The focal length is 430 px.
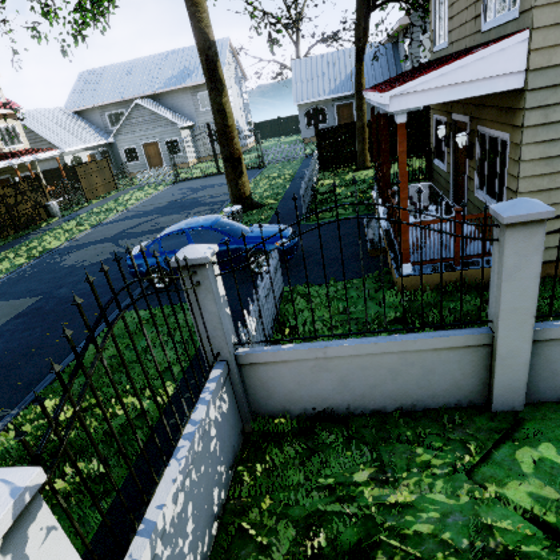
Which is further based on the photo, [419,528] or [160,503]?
[419,528]

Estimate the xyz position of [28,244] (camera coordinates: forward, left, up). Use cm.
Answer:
(2051, 1184, 153)

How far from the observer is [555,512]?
3531mm

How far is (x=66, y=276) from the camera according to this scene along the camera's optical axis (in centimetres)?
1453

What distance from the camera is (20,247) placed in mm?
20221

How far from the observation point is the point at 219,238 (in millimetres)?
12591

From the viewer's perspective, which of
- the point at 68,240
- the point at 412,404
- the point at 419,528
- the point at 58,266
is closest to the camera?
the point at 419,528

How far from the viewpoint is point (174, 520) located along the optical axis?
3.28 metres

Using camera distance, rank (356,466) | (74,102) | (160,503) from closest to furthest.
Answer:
1. (160,503)
2. (356,466)
3. (74,102)

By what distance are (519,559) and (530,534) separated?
274 mm

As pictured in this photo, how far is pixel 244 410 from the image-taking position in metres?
5.30

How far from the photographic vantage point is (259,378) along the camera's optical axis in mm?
5238

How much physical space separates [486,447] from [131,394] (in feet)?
17.1

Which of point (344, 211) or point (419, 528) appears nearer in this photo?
point (419, 528)

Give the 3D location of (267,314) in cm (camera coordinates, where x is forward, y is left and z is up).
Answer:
(744, 22, -63)

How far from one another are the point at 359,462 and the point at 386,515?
2.39 ft

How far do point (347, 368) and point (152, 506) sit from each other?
8.87 feet

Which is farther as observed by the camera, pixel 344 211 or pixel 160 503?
pixel 344 211

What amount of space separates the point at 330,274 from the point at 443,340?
540cm

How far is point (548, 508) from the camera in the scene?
3.58 m

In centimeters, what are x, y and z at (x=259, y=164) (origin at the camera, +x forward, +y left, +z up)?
(3213, 149, 805)

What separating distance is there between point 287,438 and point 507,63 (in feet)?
20.4

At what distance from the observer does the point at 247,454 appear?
16.6 feet
